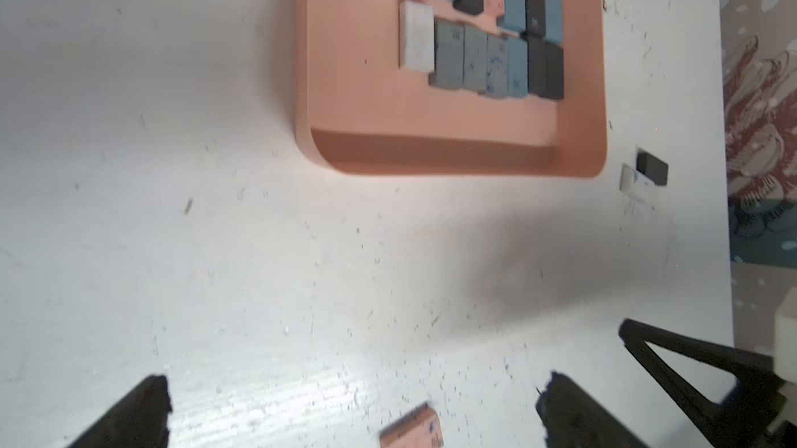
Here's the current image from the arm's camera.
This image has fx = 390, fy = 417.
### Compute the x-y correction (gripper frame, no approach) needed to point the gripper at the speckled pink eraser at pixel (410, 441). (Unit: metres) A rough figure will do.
Right by 0.04 metres and down by 0.18 metres.

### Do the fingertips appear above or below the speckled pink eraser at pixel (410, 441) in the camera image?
Above.

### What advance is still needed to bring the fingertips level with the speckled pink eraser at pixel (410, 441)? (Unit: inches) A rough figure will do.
About 4 inches.

